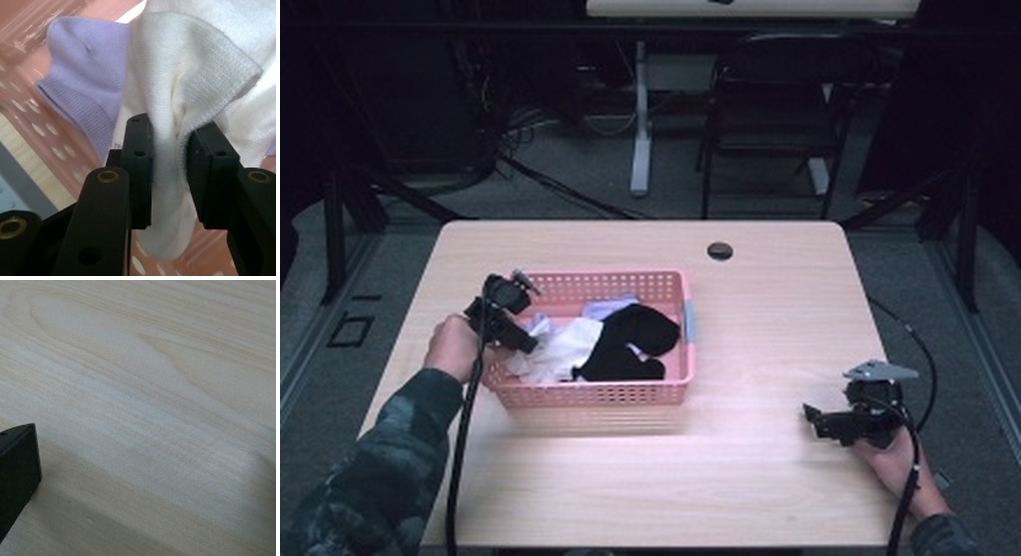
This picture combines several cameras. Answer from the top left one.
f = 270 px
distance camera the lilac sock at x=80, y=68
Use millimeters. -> approx. 155mm
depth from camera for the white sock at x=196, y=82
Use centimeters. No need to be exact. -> approx. 10cm
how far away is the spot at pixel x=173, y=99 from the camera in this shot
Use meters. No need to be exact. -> approx. 0.10m
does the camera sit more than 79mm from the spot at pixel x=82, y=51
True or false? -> true
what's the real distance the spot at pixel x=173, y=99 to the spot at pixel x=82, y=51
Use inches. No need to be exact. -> approx. 3in
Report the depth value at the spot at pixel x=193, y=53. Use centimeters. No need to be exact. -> approx. 10cm
